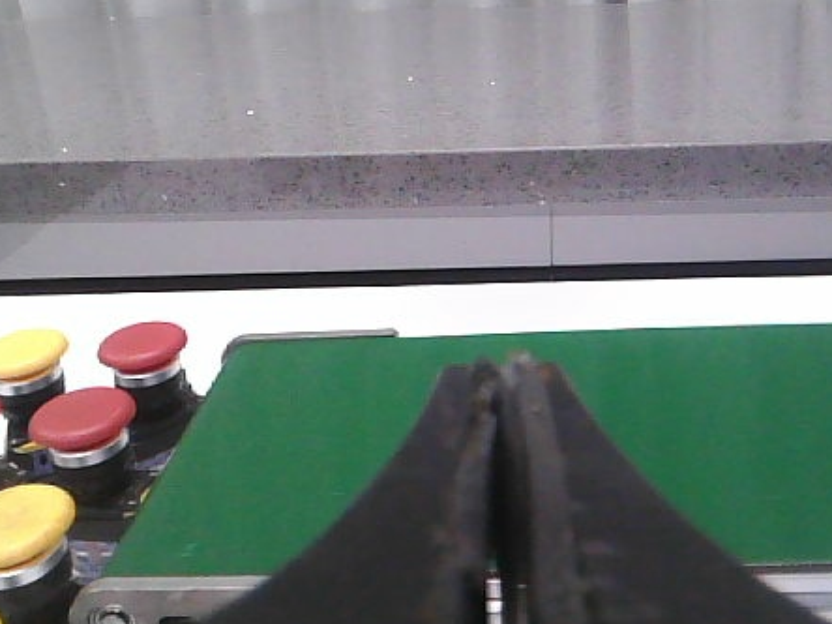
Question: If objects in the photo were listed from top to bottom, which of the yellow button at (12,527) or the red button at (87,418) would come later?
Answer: the yellow button

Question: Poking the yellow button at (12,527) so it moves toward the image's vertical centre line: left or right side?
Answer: left

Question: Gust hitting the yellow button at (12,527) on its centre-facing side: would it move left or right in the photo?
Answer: left

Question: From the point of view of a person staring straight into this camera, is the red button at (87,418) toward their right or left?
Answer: right

